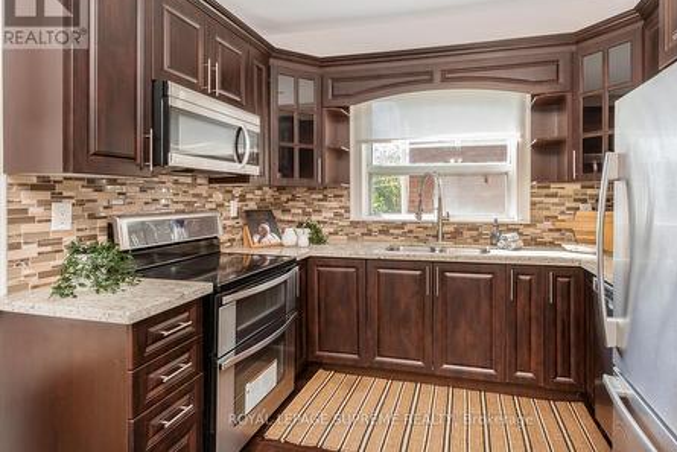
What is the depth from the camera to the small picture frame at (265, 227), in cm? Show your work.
Opposite edges: (243, 232), (280, 232)
Real size across the view ~ 28.1 cm
Apparent size = 280 - 243 = 37 px
Focal length ~ 390 px
Distance from the camera = focal length * real size / apparent size = 390 * 28.1 / 37 = 296.2 cm
